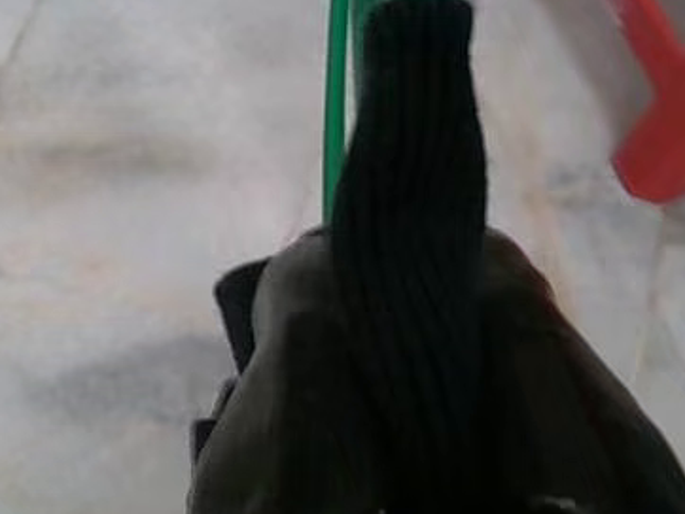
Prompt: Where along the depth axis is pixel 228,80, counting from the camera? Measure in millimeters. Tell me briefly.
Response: 735 mm.

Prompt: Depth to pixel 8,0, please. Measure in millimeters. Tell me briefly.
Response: About 746 mm from the camera.

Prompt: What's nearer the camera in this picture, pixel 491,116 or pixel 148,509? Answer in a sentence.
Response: Pretty sure it's pixel 148,509.

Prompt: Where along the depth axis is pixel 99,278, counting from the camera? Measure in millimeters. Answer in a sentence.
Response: I'd say 682 mm.

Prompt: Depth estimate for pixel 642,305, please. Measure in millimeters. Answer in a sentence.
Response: The camera is 714 mm from pixel 642,305.

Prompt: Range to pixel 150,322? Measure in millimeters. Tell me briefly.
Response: About 676 mm.

